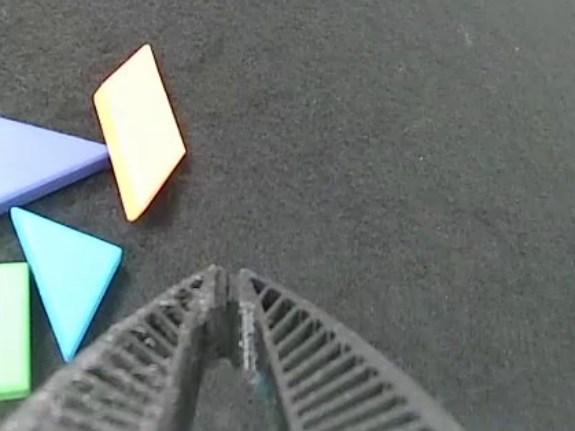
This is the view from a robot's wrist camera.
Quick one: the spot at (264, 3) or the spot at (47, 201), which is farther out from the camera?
The spot at (264, 3), by depth.
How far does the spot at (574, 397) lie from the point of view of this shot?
218 millimeters or so.
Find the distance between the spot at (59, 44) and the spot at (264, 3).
It comes to 86 millimeters.
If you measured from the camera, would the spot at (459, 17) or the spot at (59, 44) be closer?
The nearer one is the spot at (59, 44).
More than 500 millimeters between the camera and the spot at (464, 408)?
no
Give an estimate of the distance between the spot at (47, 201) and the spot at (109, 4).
It's about 84 millimeters.
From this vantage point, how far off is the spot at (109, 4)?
Close to 230 millimeters.
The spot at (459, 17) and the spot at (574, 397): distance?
Roughly 171 millimeters in a straight line.
